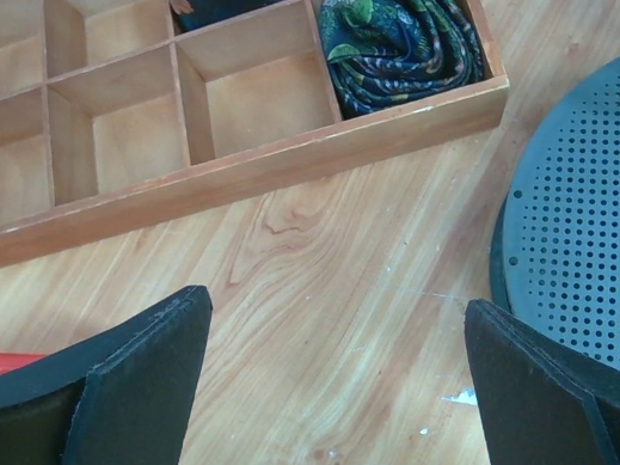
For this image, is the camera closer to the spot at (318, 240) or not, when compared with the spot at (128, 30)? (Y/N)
Y
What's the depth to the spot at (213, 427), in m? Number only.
0.295
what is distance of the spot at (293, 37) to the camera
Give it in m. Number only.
0.322
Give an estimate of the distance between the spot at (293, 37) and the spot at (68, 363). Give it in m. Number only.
0.273
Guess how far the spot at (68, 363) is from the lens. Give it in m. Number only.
0.092
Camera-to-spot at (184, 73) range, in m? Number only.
0.311
